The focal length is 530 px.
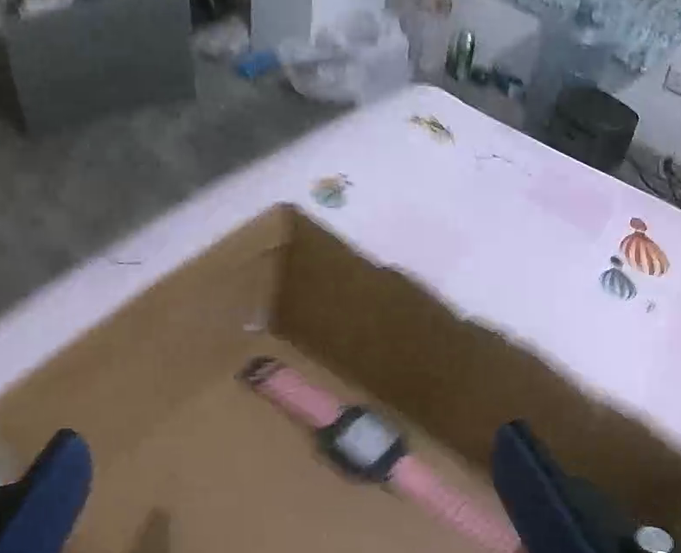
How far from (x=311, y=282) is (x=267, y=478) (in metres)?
0.14

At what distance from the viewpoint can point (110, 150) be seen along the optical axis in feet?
4.51

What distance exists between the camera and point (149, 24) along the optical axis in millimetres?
1336

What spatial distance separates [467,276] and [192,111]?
130.8cm

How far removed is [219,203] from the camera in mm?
514

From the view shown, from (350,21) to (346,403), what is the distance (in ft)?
5.50

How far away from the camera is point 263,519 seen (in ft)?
1.00

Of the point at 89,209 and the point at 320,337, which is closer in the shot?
the point at 320,337

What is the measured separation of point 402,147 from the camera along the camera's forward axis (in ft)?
2.03

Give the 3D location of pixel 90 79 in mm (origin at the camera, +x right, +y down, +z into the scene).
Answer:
(-716, -585, 1355)

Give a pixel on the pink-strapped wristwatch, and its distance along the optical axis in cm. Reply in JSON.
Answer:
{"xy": [363, 441], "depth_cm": 33.7}

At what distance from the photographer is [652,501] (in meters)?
0.25

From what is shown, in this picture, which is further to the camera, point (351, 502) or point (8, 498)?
point (351, 502)

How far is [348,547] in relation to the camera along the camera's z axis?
0.980 ft

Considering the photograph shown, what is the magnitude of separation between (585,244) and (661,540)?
0.52 m

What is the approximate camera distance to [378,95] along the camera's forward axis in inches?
66.55

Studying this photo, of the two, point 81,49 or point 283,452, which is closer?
point 283,452

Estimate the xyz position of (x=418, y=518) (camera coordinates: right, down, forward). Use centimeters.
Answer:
(5.3, 15.5, 31.5)
